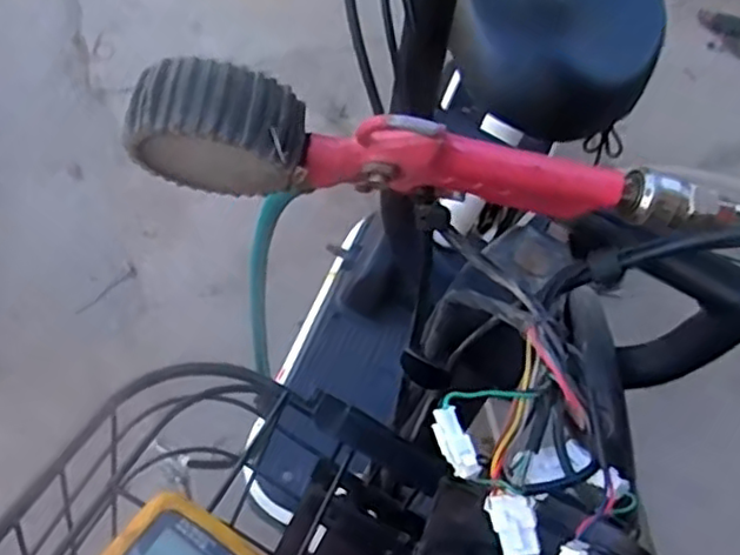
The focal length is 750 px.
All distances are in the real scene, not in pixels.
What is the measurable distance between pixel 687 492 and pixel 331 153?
1122 mm

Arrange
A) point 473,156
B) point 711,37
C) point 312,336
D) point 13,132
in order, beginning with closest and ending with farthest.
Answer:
point 473,156
point 312,336
point 13,132
point 711,37

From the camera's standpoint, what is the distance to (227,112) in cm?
27.9

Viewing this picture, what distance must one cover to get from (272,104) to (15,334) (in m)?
1.236

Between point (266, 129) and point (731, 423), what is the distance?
3.902 feet

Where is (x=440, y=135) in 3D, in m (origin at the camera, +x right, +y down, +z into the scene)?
(0.026, -0.052, 0.277)

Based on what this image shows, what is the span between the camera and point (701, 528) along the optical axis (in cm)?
118.5

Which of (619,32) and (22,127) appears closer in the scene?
(619,32)

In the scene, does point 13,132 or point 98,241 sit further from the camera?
point 13,132

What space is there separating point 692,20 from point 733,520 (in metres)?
1.295

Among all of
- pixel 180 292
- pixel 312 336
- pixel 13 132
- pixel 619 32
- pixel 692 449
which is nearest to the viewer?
pixel 619 32

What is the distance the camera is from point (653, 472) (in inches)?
49.08

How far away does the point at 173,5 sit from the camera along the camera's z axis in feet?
6.274

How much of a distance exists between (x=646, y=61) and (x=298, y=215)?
2.606 feet

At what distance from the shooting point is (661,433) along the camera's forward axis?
4.207 ft

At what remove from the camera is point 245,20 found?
1.887 m

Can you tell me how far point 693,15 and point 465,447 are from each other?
1.988 m

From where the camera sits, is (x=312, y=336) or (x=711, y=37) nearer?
(x=312, y=336)

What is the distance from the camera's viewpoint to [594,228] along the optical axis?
0.343 m

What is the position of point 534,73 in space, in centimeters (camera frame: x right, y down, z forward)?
(16.4, -20.4, 75.5)

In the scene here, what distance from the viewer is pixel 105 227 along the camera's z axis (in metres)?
1.488

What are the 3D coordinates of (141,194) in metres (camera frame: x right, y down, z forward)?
(-0.472, -0.172, 1.523)

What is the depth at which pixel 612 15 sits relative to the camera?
779 mm
